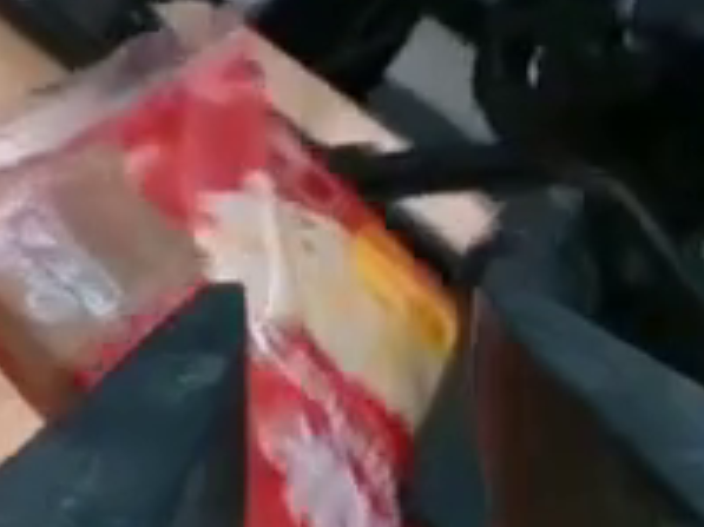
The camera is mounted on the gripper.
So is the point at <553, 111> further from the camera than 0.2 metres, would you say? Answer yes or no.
yes

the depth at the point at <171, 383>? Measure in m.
The point at <171, 383> sits about 0.082 metres away.

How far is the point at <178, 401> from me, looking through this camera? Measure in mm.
Roughly 79 millimetres.

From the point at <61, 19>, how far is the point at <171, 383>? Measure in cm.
Roughly 55.1 centimetres.

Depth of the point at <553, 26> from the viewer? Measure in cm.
I'd say 32.3 centimetres.

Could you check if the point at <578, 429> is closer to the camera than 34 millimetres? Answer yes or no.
no

